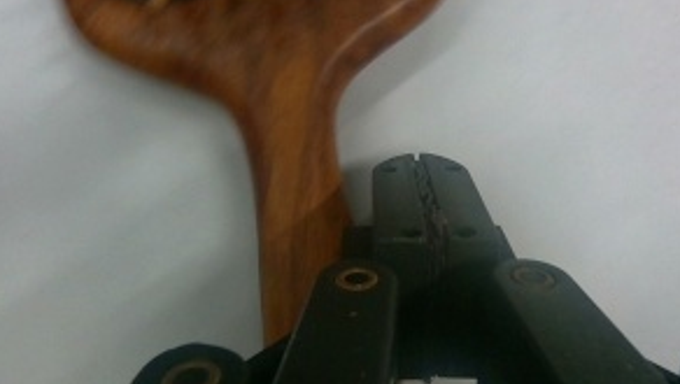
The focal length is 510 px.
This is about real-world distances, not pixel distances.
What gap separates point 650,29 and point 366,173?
76 millimetres

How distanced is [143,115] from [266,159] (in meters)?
0.045

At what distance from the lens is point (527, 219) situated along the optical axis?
112 millimetres

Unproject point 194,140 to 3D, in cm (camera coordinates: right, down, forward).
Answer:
(-3.3, -1.2, 11.6)

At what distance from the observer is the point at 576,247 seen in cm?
11.1

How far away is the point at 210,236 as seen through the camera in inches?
4.48

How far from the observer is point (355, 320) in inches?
2.49

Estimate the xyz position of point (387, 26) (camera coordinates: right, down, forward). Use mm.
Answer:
(8, -29, 87)

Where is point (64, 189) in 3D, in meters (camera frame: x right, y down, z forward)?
(-0.061, -0.001, 0.116)

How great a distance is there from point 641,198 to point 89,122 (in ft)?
0.415

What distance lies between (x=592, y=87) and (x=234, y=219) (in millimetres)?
88

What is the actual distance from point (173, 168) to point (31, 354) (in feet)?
0.164

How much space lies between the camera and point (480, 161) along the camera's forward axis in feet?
0.371

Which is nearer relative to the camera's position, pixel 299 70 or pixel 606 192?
pixel 299 70

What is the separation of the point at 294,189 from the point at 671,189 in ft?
0.287

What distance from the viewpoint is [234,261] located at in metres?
0.113

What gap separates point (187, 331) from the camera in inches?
4.43

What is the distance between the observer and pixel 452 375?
81 millimetres

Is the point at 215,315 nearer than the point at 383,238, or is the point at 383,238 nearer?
the point at 383,238

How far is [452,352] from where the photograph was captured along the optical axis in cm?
7.9

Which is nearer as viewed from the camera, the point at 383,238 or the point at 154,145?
the point at 383,238
